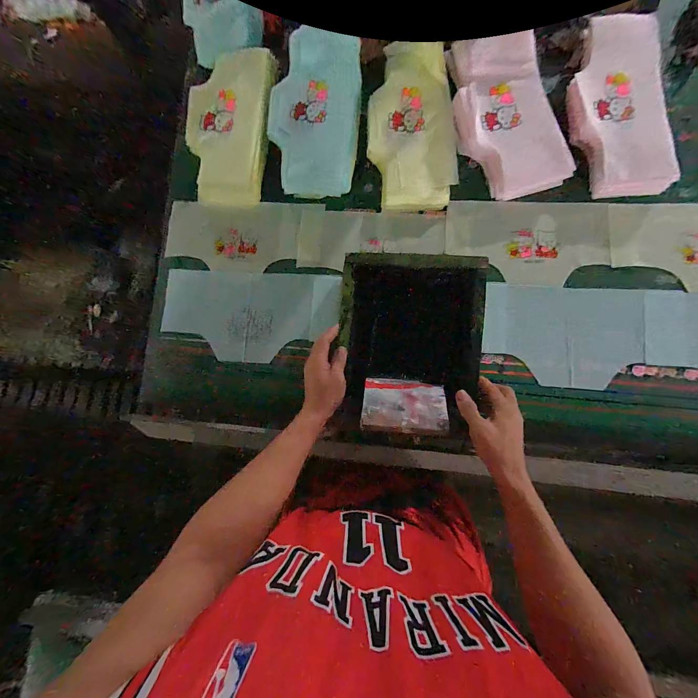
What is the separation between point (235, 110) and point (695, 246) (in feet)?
2.727

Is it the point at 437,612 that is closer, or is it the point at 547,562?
the point at 437,612

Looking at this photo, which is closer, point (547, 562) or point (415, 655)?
point (415, 655)

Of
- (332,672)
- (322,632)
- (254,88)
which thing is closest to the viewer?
(332,672)

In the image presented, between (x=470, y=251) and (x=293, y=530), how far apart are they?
508 millimetres

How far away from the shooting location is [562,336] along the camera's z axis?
0.526 meters

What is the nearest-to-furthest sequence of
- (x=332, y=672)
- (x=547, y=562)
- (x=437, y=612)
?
(x=332, y=672) → (x=437, y=612) → (x=547, y=562)

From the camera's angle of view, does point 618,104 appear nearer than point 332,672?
No

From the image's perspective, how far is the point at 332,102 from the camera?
1.876 feet

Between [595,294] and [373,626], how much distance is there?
1.864 feet

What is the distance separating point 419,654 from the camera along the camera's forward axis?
241 millimetres

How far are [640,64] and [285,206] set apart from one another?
633mm

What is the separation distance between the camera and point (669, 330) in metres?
0.501

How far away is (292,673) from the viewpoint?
19.3cm

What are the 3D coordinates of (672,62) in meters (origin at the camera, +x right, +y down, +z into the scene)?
(0.576, -0.510, 0.564)

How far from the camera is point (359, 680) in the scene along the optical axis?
0.204 m

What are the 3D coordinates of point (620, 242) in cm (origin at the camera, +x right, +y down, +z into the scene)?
(45.8, -18.0, 53.3)

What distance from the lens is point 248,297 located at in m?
0.590

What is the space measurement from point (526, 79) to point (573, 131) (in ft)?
0.387

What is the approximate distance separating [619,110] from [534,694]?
76.4 cm

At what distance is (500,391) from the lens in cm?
45.9

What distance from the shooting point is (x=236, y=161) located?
0.591 meters

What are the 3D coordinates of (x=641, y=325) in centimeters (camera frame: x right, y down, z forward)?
(47.1, -3.9, 51.0)
